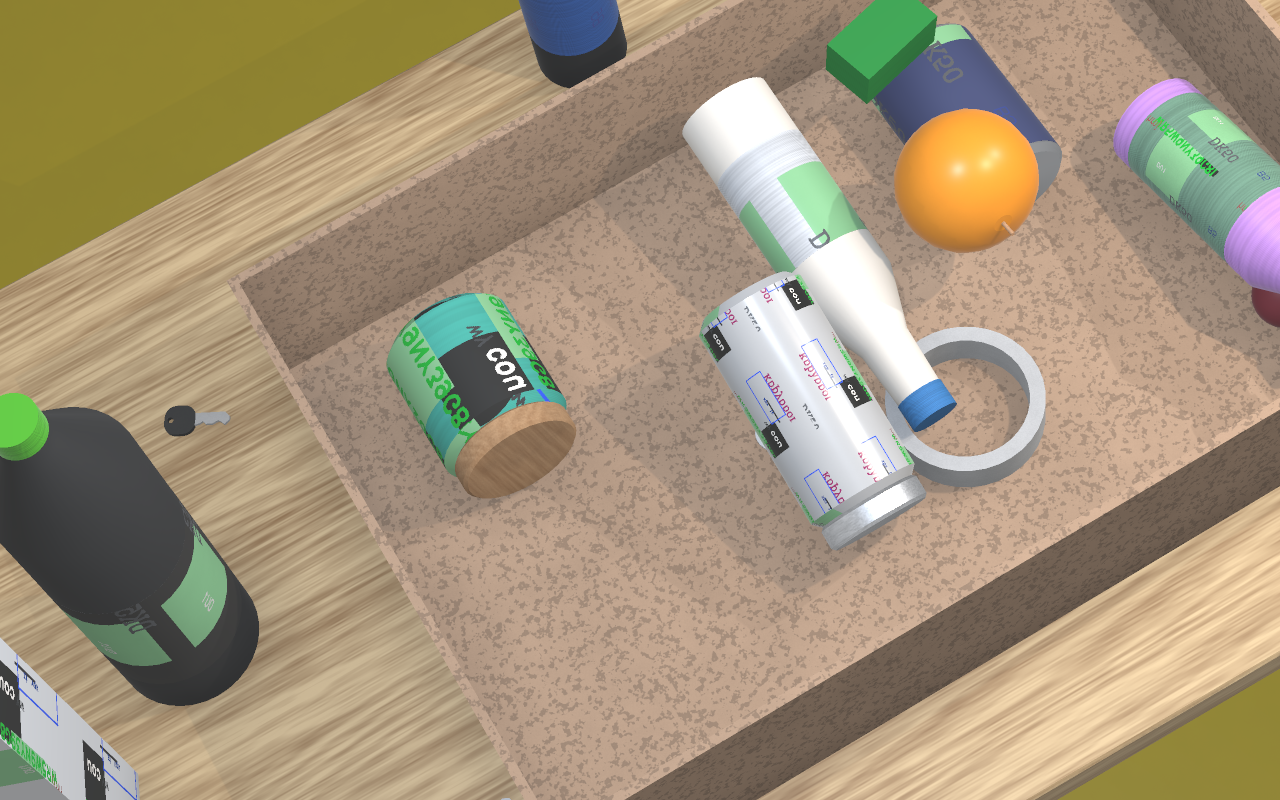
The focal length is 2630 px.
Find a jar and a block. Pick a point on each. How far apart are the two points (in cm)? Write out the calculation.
Jar: at (811, 408), depth ≈ 149.5 cm
Block: at (880, 45), depth ≈ 157.2 cm
Gap across the image ≈ 22.1 cm
Depth gap = 157.2 − 149.5 = 7.7 cm
Distance = √(gap across the image² + depth gap²) = √(22.1² + 7.7²) = 23.4 cm
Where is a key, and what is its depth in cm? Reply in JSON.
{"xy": [190, 420], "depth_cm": 164.7}
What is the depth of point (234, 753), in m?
1.55
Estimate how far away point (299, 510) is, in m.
1.61
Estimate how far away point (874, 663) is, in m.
1.42
